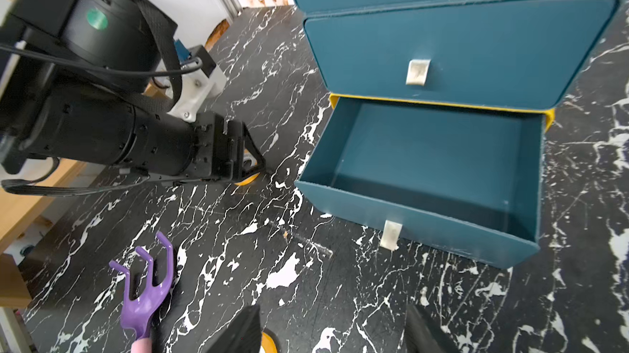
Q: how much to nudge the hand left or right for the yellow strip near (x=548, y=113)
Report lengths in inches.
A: My estimate is 6.0 in right.
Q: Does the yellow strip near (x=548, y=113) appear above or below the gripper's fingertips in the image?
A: In the image, the yellow strip near (x=548, y=113) is above the gripper's fingertips.
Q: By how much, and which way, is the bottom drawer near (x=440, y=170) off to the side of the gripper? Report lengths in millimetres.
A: 111 mm right, roughly.
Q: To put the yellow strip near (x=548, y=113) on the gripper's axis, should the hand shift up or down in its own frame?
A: It's up.
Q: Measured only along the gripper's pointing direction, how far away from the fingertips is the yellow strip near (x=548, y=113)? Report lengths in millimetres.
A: Close to 114 mm.
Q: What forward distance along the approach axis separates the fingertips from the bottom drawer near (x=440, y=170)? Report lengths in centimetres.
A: That'd be 17.0 cm.
